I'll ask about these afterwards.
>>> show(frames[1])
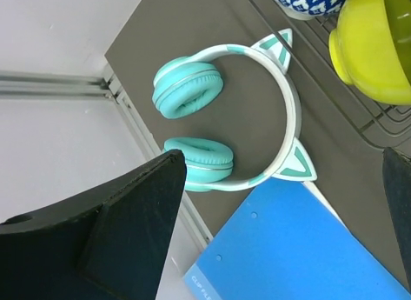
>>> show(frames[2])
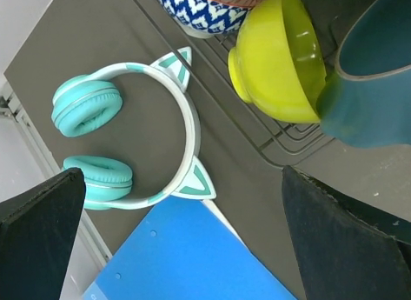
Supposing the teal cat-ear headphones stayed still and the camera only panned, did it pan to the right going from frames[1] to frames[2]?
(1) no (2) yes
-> (2) yes
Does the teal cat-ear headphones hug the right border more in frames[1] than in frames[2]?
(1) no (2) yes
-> (2) yes
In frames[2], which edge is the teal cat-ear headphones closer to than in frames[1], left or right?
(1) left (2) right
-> (1) left
